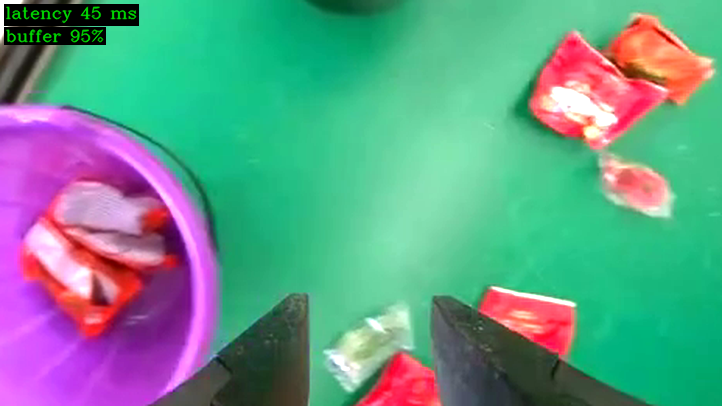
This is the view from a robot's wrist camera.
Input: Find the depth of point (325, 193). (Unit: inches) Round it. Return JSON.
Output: {"result_in": 14}
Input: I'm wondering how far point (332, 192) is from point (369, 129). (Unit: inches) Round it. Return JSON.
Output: {"result_in": 2}
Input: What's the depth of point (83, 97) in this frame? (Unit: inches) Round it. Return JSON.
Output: {"result_in": 13}
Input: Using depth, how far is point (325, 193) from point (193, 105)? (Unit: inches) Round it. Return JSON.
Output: {"result_in": 4}
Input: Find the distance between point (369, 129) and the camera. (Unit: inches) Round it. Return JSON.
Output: {"result_in": 14}
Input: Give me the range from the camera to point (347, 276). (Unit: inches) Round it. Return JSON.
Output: {"result_in": 14}
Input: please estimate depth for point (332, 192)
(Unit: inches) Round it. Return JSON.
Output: {"result_in": 14}
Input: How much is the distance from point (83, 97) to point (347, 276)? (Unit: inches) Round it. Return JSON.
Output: {"result_in": 9}
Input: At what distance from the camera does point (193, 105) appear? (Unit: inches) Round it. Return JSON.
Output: {"result_in": 14}
